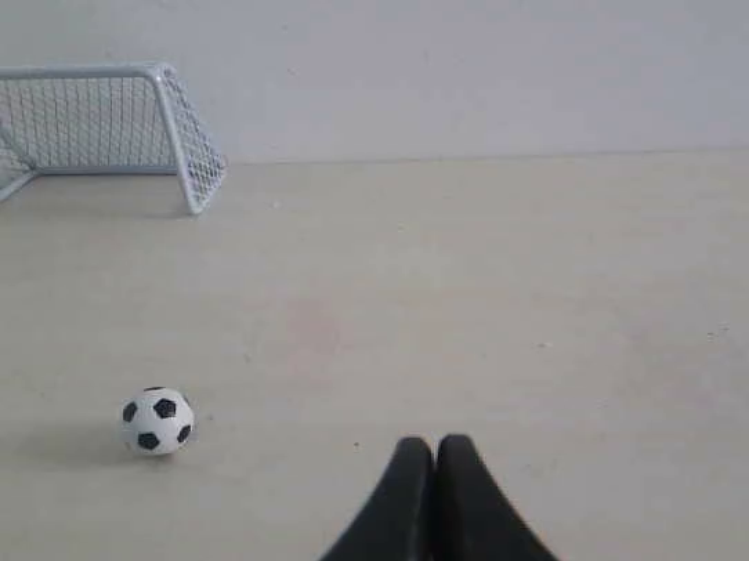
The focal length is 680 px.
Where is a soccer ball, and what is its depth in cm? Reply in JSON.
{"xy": [158, 417], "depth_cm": 34.8}
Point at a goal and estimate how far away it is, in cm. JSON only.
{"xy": [72, 120], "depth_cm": 59.3}
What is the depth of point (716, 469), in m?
0.35
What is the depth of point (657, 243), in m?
0.53
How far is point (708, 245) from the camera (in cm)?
52.1
